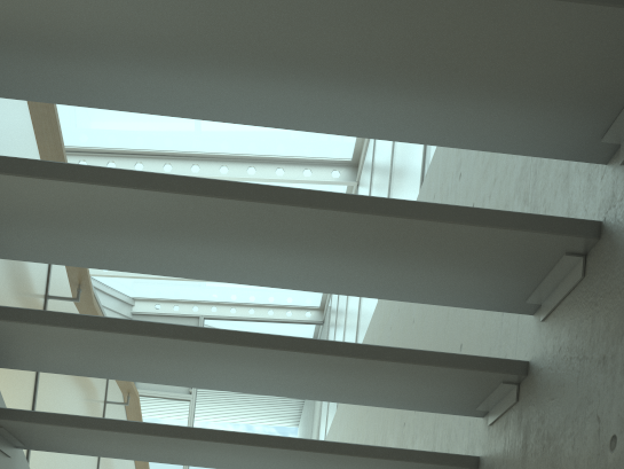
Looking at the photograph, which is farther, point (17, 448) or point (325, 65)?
point (17, 448)

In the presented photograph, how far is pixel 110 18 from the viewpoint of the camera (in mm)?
1900

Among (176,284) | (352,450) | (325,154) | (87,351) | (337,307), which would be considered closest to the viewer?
(87,351)

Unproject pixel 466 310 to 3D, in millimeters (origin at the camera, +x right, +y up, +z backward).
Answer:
(541, -257, -3525)

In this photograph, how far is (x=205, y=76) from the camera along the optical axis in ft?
6.68

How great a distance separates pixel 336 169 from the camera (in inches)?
445

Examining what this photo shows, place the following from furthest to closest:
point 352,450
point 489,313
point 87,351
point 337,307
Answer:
point 337,307
point 489,313
point 352,450
point 87,351

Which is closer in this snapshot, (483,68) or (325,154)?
(483,68)

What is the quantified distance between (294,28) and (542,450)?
1.07 metres

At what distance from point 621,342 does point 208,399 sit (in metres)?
13.9

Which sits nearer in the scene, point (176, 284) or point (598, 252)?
point (598, 252)

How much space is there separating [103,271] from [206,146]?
4428mm

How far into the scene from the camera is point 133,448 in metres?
3.12

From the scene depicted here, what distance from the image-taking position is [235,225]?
2.24 m

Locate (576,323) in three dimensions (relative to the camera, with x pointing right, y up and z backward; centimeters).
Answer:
(58, -19, -219)

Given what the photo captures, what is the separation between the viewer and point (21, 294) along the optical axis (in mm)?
3426

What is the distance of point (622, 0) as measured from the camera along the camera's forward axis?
176 centimetres

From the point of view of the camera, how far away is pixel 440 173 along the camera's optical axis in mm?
4697

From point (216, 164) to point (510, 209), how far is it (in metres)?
8.34

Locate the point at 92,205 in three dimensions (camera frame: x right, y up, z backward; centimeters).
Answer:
(-47, 6, -222)

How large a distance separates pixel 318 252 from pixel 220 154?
8937 mm

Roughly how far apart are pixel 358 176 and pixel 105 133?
265 centimetres

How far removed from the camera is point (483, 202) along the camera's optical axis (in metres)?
3.52
